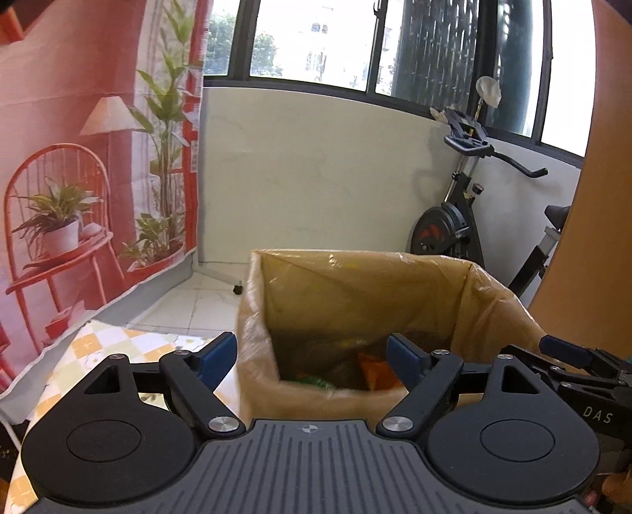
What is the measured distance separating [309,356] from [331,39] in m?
1.686

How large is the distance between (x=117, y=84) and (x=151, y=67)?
161 millimetres

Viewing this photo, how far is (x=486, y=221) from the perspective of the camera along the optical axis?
1411 mm

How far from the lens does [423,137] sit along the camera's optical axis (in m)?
1.488

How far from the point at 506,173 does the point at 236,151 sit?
1400mm

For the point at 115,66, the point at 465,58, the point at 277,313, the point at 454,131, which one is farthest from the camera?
the point at 465,58

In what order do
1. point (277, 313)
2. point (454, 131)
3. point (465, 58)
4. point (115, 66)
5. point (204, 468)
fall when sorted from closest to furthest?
point (204, 468) → point (277, 313) → point (115, 66) → point (454, 131) → point (465, 58)

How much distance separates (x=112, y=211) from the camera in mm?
835

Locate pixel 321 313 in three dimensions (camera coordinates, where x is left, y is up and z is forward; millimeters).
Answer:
(-8, -52, 342)

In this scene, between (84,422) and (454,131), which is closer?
(84,422)

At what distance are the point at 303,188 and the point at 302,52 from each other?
2.620 ft

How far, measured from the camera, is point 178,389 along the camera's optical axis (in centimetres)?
7.2

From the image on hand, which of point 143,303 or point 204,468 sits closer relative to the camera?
point 204,468

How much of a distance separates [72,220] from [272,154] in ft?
3.377

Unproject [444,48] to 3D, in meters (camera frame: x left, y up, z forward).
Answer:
(-0.834, 1.416, 1.367)

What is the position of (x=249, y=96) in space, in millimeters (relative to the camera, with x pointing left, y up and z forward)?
(327, 867, 1280)

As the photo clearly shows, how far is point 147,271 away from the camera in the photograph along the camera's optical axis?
42.57 inches

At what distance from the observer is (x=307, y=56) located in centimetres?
133.2

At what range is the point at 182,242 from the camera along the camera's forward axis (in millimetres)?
1250

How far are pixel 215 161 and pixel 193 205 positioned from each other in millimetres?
298

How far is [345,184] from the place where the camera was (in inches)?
61.95

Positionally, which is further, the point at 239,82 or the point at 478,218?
the point at 478,218

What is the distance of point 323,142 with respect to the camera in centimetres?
144.8
